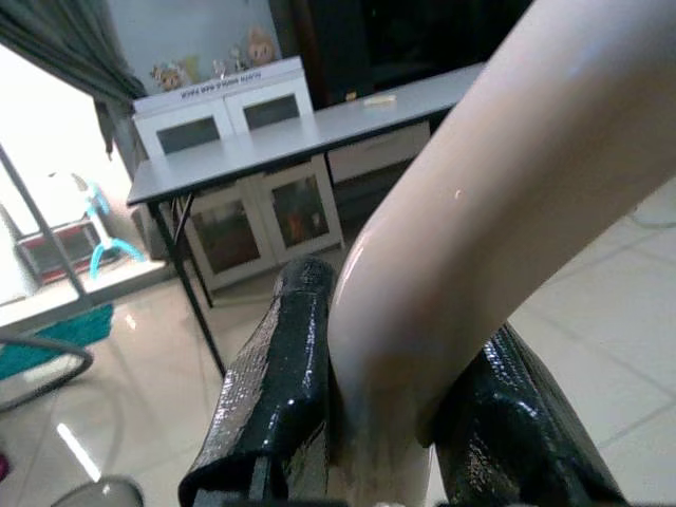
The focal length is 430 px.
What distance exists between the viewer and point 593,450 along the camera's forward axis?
0.07 metres

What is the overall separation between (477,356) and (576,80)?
0.148ft

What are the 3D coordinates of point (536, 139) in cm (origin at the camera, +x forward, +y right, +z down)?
(7.1, 3.3, -1.8)

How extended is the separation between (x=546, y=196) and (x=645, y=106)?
19mm

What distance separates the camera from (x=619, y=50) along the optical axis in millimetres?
61

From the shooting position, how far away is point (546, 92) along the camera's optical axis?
6.8 cm

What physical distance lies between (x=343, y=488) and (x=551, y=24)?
83 millimetres

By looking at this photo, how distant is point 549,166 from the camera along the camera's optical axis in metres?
0.07

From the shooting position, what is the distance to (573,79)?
0.07 m

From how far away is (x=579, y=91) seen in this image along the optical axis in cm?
6.6

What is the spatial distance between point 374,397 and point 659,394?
1252 mm

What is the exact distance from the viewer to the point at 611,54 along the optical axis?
0.06 m

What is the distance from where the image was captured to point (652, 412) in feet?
3.23

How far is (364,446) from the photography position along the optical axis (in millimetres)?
71

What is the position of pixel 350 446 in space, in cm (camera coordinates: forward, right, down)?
(7.0, 0.2, 3.2)

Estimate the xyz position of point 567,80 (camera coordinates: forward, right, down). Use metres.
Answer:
(0.066, 0.035, -0.026)

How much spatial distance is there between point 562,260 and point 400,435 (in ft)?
0.15
